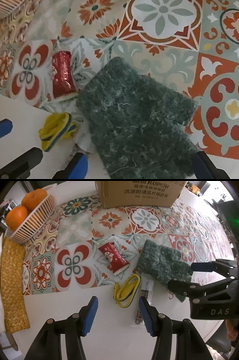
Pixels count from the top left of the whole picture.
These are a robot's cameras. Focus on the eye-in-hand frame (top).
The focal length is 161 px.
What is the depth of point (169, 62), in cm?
15.7
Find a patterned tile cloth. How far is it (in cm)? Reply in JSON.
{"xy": [236, 77], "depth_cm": 14.3}
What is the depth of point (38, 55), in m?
0.194
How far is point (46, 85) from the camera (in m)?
0.187
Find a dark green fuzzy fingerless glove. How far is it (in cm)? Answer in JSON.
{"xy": [140, 129], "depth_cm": 13.6}
